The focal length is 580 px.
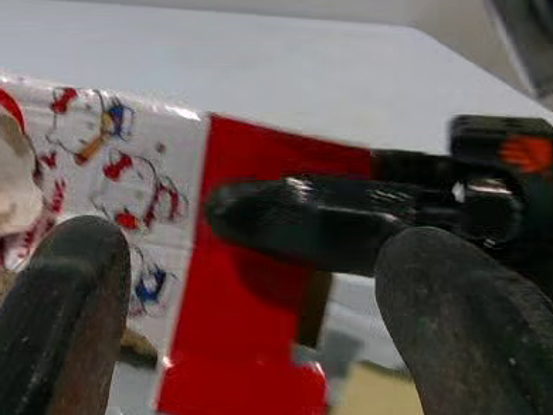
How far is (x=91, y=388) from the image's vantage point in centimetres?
7.2

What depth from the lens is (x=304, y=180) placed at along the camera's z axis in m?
0.179

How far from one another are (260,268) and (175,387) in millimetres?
51

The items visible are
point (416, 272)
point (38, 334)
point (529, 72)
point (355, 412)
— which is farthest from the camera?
point (355, 412)

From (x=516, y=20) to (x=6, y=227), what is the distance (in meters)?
0.177

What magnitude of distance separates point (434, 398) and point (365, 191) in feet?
0.303

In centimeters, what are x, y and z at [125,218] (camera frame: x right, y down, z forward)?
(-5.4, 0.4, 20.3)

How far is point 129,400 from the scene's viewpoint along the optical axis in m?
0.201

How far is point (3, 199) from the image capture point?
8.04 inches

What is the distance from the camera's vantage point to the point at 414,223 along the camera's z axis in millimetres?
168

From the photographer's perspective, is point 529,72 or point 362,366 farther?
point 362,366

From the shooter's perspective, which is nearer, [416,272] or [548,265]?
[416,272]

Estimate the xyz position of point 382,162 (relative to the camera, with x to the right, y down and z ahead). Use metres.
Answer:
(0.033, -0.014, 0.187)

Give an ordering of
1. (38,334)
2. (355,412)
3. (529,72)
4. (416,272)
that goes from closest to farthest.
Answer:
(38,334), (416,272), (529,72), (355,412)

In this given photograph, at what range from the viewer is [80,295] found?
0.225ft

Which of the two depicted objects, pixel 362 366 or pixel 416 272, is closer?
pixel 416 272

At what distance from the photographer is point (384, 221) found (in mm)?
168

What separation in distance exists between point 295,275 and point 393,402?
0.054 meters

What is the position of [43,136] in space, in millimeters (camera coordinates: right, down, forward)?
(-84, -26, 203)

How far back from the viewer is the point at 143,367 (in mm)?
215

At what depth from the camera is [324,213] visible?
0.564 feet

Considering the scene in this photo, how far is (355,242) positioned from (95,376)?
4.30 inches

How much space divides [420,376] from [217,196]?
0.366 feet
